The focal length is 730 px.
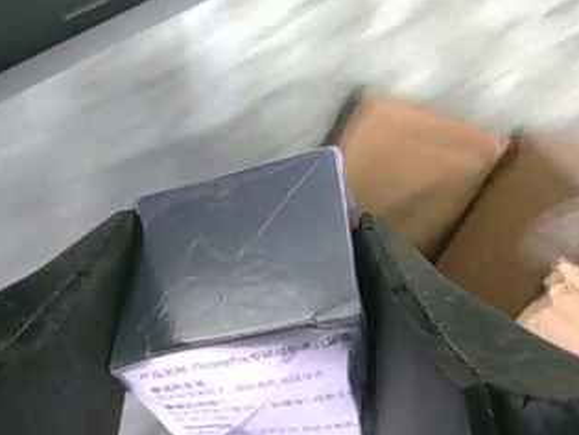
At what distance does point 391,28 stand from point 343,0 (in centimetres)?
1.5

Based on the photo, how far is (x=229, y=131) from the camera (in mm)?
179

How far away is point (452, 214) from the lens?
0.206m

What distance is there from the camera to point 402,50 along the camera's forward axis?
17.5cm

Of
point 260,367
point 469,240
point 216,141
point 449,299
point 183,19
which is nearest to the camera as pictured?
point 449,299

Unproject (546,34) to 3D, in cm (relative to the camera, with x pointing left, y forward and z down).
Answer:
(-6.5, 18.0, -4.6)

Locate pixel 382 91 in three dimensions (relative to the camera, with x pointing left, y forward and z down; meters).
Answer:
(-0.023, 0.181, -0.032)

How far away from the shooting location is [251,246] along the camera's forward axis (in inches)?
4.95

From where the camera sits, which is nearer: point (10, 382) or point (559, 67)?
point (10, 382)

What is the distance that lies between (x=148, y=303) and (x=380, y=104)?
0.275 ft

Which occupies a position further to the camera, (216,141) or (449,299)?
(216,141)

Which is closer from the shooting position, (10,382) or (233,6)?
(10,382)

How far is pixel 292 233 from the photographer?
12.5 cm

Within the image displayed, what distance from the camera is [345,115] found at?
18.3 cm

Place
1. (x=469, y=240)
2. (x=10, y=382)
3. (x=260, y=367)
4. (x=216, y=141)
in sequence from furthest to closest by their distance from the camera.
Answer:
1. (x=469, y=240)
2. (x=216, y=141)
3. (x=260, y=367)
4. (x=10, y=382)

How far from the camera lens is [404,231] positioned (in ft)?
0.676

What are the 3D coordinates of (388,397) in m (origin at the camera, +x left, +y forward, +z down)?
(-0.014, 0.108, 0.026)

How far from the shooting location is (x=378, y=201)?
7.79 inches

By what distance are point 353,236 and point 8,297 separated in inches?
2.45

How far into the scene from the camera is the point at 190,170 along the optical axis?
184 millimetres

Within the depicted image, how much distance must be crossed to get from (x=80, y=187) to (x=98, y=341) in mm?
76
